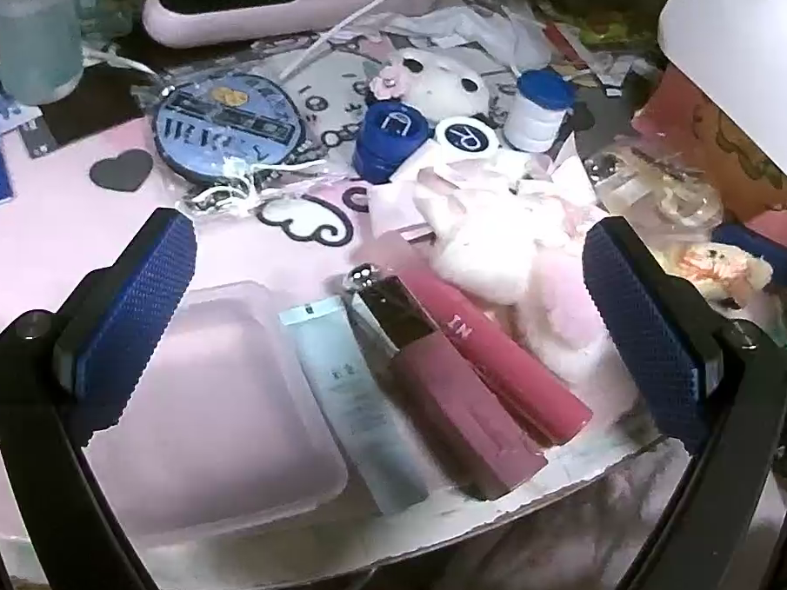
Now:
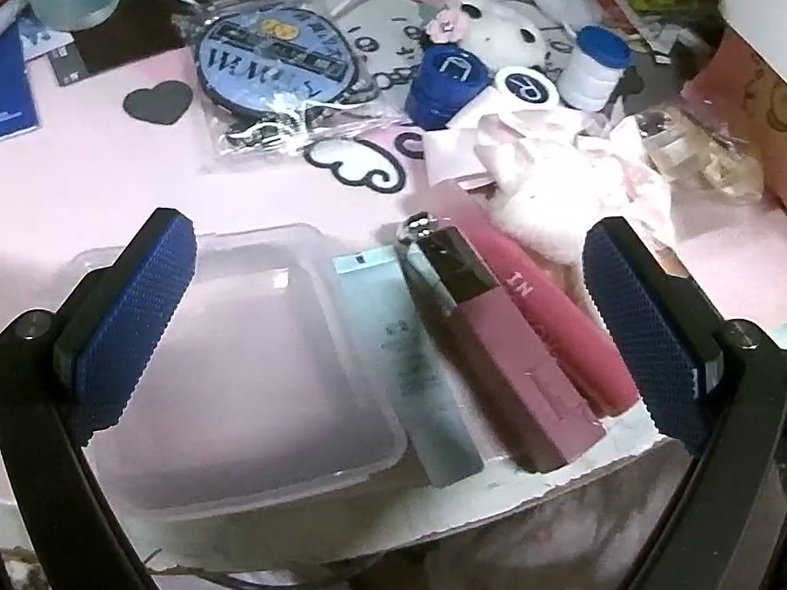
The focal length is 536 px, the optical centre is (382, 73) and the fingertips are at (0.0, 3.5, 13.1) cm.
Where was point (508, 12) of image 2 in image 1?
[451, 63]
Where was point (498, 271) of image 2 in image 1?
[438, 315]
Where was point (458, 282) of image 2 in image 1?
[400, 328]
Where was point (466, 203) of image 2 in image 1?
[408, 253]
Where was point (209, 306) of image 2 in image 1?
[168, 358]
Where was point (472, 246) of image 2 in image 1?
[412, 293]
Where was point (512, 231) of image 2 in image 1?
[450, 277]
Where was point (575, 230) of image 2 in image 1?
[513, 270]
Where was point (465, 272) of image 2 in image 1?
[407, 318]
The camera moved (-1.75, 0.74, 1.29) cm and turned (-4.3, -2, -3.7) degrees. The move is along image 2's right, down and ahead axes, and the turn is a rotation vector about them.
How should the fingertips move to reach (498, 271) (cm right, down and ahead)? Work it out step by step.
In image 1: (438, 315)
Lens distortion: too large to triangulate
Depth by eye ≈ 16.2 cm
Right of the camera ≈ 3.8 cm
Down from the camera ≈ 6.4 cm
Offset = (right, down, depth) − fingertips = (3.8, 6.4, 16.2) − (0.0, 3.5, 13.1) = (3.8, 2.9, 3.1) cm
Is that point where the fingertips would close? no
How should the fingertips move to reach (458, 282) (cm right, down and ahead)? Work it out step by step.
In image 1: (400, 328)
Lens distortion: too large to triangulate
Depth by eye ≈ 15.3 cm
Right of the camera ≈ 2.3 cm
Down from the camera ≈ 6.4 cm
Offset = (right, down, depth) − fingertips = (2.3, 6.4, 15.3) − (0.0, 3.5, 13.1) = (2.3, 2.9, 2.2) cm
Is that point where the fingertips would close? no
